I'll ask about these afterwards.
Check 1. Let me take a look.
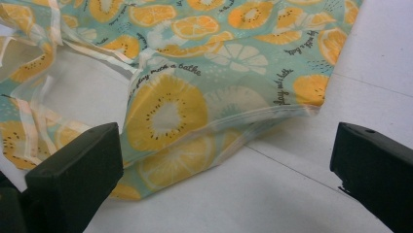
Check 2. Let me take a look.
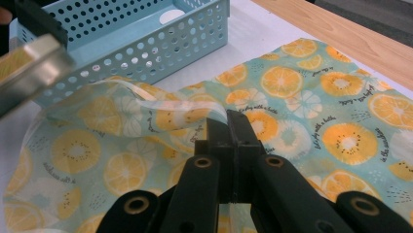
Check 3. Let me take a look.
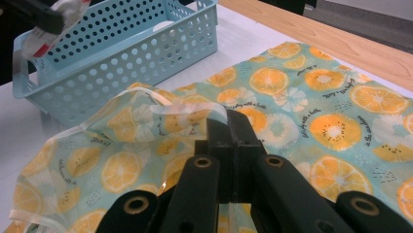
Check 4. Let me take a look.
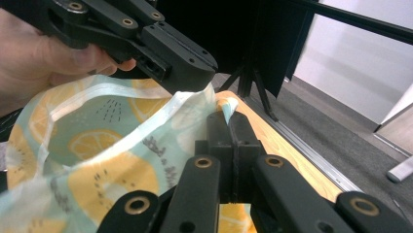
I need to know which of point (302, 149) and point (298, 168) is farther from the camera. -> point (302, 149)
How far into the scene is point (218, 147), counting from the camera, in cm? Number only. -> 7.8
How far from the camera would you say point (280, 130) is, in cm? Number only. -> 147.7
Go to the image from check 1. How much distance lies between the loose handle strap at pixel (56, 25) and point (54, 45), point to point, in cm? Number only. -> 3.0
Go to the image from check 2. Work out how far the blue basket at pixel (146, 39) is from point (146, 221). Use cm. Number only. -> 24.7
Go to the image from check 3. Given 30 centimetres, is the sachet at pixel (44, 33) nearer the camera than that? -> yes
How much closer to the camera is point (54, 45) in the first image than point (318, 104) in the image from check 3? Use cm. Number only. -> 6.4
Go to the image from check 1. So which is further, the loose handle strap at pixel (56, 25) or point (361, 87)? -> loose handle strap at pixel (56, 25)
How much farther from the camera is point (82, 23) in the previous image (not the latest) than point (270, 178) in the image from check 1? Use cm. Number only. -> 26.7
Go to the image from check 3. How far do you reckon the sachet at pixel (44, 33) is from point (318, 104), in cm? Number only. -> 31.7
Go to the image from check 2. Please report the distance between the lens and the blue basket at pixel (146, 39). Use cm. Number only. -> 25.9
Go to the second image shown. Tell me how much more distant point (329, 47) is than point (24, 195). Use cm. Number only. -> 10.0
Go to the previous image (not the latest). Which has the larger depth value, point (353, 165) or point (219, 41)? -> point (219, 41)
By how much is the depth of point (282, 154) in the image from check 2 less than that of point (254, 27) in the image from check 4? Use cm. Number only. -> 116.5
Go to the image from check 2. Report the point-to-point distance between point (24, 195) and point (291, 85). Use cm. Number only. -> 31.4
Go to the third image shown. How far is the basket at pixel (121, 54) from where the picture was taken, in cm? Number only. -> 27.3
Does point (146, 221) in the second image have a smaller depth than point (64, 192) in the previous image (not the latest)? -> yes
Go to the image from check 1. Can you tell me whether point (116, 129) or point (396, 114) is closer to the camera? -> point (116, 129)
